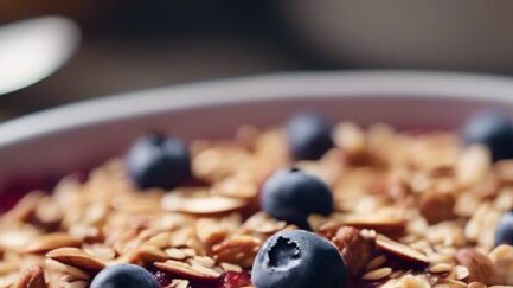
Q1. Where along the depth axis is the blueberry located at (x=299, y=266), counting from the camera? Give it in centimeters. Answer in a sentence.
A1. Along the camera's viewing axis, the blueberry located at (x=299, y=266) is 26.4 centimetres out.

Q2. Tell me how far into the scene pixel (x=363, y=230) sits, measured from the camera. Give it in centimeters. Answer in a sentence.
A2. Looking through the camera, pixel (x=363, y=230) is about 28.7 centimetres away.

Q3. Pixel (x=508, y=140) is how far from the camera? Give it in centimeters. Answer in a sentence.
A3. The camera is separated from pixel (x=508, y=140) by 34.9 centimetres.

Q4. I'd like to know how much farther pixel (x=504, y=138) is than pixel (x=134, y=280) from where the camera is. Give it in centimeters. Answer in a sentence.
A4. With pixel (x=134, y=280) set to zero depth, pixel (x=504, y=138) sits at 8.8 centimetres.

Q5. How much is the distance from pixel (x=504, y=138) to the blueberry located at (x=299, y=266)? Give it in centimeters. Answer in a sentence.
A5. Going straight from pixel (x=504, y=138) to the blueberry located at (x=299, y=266) covers 10.0 centimetres.

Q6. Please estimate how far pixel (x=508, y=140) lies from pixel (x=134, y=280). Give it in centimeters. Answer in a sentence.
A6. The distance separating pixel (x=508, y=140) and pixel (x=134, y=280) is roughly 11.7 centimetres.

